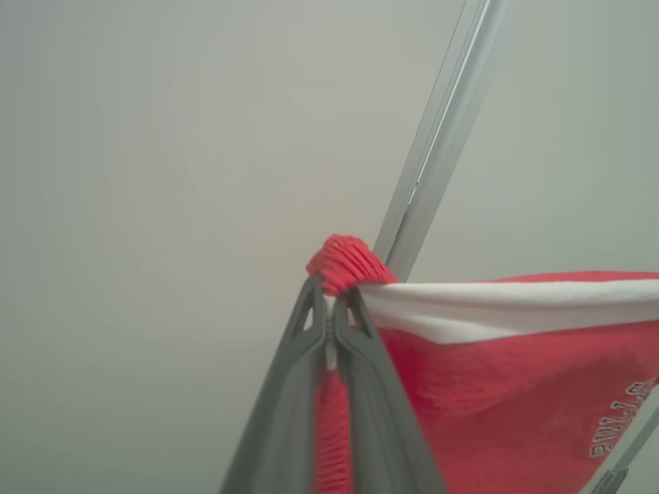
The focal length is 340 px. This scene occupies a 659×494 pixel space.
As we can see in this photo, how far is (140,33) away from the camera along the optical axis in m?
0.296

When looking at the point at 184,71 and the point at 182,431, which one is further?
the point at 182,431

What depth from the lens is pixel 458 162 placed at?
17.19 inches

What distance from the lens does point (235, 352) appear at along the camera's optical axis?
428 mm

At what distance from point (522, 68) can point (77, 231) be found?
53.5 centimetres

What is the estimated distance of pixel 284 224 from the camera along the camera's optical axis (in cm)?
40.0

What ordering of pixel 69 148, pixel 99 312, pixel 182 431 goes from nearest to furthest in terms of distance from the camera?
pixel 69 148, pixel 99 312, pixel 182 431

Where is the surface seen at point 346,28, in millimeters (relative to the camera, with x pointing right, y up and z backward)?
(18, 229, -353)

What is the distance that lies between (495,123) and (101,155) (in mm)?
448

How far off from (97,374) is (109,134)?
264 millimetres

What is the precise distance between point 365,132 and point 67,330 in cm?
39.4

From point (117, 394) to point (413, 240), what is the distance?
42.0 centimetres

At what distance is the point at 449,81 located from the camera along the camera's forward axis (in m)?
0.397

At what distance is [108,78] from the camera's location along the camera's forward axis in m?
0.298

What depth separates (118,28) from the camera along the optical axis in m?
0.290

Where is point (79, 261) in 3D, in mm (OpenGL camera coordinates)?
(-251, -15, -335)

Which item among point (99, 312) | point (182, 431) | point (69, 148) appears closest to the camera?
point (69, 148)

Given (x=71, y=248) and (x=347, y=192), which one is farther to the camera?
(x=347, y=192)

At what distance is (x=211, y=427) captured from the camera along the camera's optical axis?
1.477ft

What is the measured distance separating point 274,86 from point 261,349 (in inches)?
12.48

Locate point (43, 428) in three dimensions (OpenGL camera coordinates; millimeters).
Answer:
(-331, -210, -370)

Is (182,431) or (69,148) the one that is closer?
(69,148)

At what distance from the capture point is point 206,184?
356 millimetres
